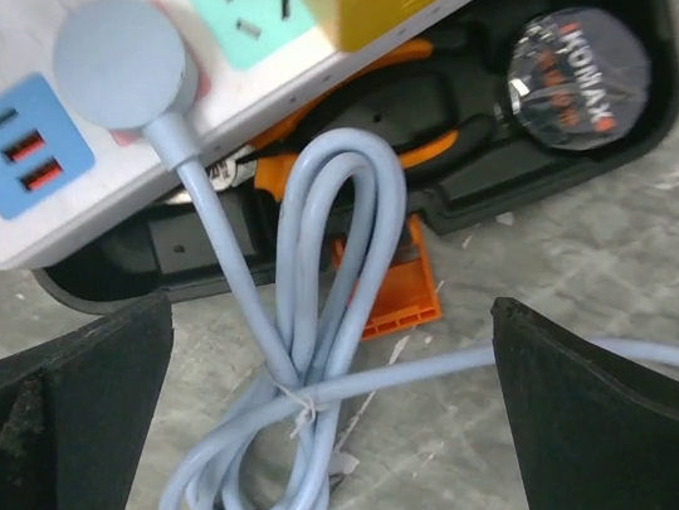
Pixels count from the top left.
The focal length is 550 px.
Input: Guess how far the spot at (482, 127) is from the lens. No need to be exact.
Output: About 20 cm from the camera.
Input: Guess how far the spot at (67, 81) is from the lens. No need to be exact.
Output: About 15 cm from the camera.
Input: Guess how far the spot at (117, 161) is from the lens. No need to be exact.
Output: About 16 cm from the camera.
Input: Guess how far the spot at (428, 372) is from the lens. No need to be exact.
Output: About 18 cm from the camera.
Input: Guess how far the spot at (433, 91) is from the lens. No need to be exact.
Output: About 21 cm from the camera.
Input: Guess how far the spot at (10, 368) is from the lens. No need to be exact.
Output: About 9 cm from the camera.
